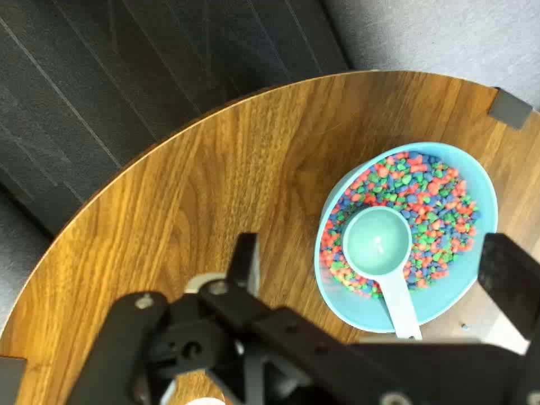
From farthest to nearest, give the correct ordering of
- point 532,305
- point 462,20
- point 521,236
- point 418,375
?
point 462,20, point 521,236, point 532,305, point 418,375

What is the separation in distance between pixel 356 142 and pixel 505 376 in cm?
30.5

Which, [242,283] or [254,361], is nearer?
[254,361]

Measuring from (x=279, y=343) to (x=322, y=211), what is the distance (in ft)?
0.89

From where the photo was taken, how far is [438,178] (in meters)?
0.35

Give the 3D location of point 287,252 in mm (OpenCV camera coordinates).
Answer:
(17, 48, 393)

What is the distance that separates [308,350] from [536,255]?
516mm

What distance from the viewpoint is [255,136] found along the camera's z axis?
0.35 m

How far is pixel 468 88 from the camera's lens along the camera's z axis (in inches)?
15.06

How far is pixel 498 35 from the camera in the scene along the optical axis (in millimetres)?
1075

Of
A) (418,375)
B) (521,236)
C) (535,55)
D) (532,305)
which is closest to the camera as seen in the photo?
(418,375)

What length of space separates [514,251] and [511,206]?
36.9cm

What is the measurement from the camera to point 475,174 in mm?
352

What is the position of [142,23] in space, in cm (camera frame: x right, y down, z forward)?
(-31.5, -44.4, 104.4)

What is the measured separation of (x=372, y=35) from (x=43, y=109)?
0.84 metres

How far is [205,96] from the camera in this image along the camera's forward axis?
1138mm

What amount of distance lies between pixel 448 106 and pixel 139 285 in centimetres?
32.7

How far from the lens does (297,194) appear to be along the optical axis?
0.38 meters

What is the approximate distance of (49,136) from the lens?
1.09m

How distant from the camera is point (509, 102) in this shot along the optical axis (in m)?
0.40

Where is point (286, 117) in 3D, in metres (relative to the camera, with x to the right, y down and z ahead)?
(0.014, -0.072, 0.348)
